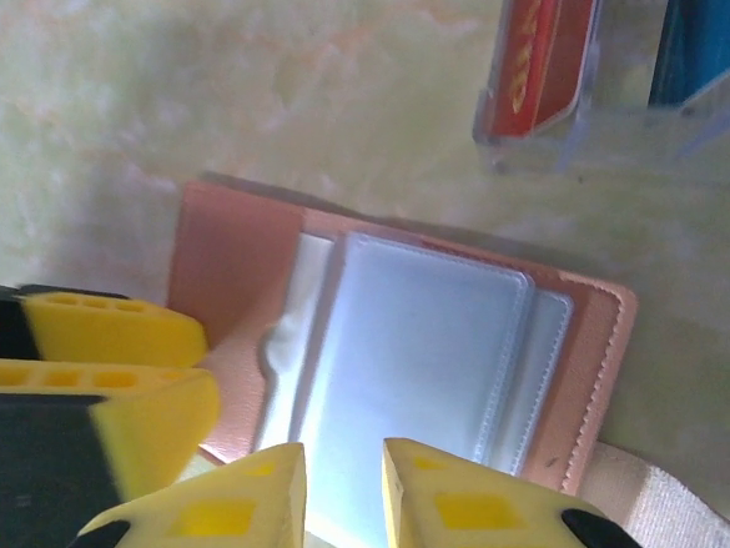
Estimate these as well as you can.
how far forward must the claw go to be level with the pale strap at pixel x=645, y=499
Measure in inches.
0.7
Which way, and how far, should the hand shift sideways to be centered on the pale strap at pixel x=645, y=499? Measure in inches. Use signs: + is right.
+3.0
